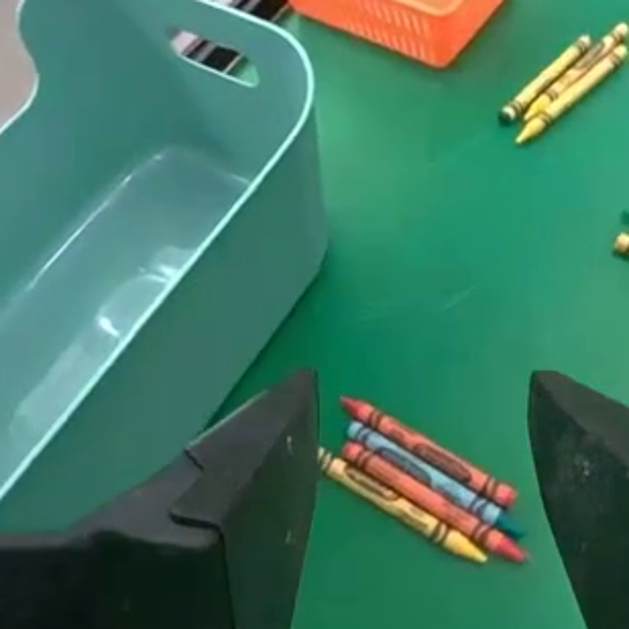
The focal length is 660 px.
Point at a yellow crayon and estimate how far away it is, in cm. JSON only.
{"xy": [340, 471], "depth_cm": 30.2}
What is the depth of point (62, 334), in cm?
36.4
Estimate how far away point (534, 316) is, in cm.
32.9
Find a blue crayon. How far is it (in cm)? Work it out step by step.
Pixel: (422, 471)
Opposite edges: (348, 426), (522, 532)
Apparent size = √((522 - 348)² + (532 - 426)²) = 204 px
Physical size ≈ 9.0 cm
Depth = focal length × physical size / apparent size = 660 × 9.0 / 204 = 29.1 cm
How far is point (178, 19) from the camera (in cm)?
31.6
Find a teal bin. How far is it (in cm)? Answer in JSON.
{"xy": [100, 267], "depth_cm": 38.1}
